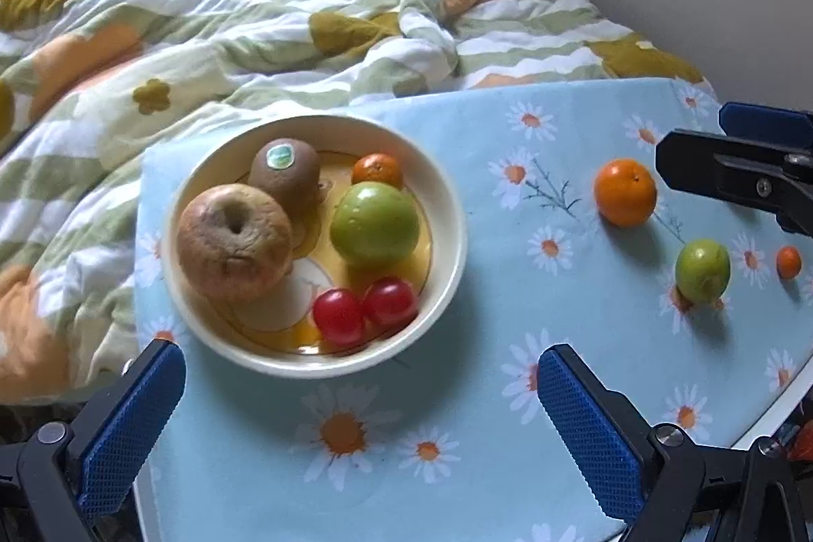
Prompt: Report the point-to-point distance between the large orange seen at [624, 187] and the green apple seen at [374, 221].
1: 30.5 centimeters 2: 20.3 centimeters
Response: 2

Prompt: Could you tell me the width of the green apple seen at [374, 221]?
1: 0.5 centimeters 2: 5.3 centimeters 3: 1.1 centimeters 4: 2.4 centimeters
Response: 2

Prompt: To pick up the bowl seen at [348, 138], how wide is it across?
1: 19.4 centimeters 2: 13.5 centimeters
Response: 1

